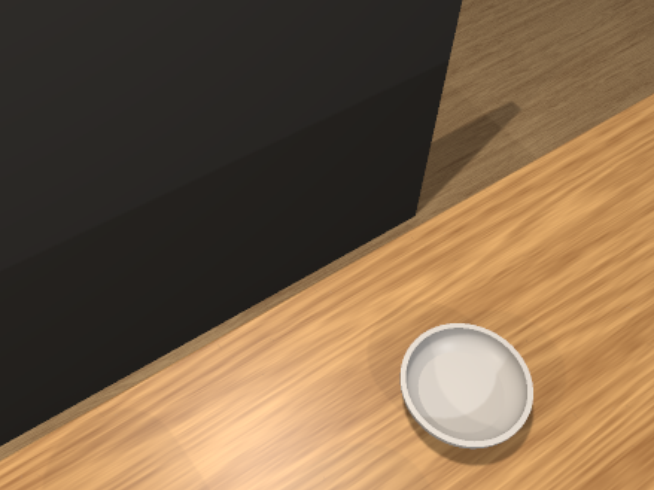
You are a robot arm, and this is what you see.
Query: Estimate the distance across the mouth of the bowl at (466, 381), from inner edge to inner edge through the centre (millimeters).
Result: 84 millimetres
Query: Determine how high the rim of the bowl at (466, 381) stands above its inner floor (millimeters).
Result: 18 millimetres
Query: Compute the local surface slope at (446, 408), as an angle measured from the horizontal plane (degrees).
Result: 0°
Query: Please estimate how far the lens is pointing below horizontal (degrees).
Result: 55°
